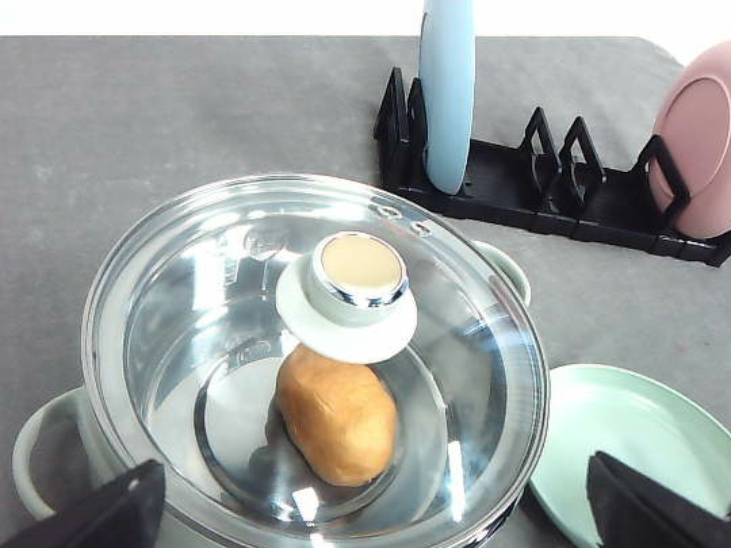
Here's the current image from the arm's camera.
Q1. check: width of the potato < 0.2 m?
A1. yes

